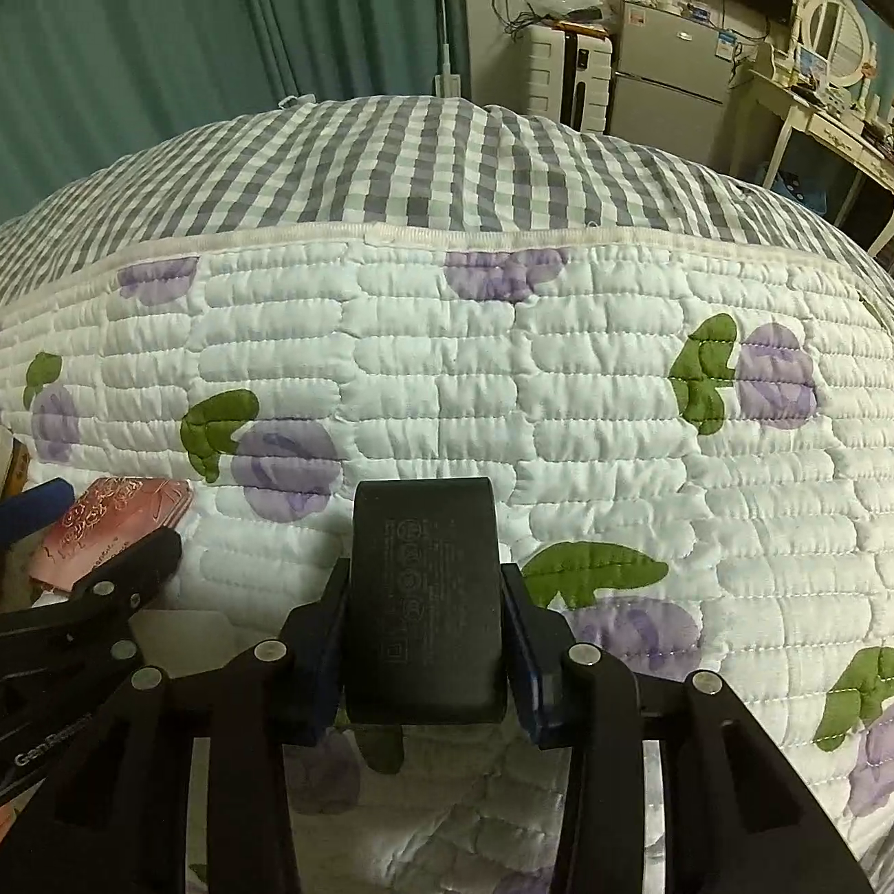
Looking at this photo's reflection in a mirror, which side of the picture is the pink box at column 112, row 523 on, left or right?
right
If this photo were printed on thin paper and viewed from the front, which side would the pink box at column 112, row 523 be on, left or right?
left
